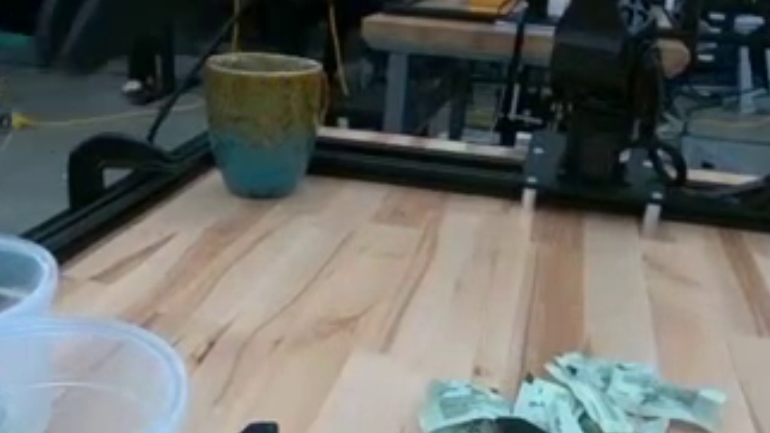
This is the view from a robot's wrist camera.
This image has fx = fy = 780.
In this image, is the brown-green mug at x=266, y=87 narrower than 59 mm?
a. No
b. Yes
a

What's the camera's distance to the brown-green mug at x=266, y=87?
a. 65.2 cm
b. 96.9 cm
a

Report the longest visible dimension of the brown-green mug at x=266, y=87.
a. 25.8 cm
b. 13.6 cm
b

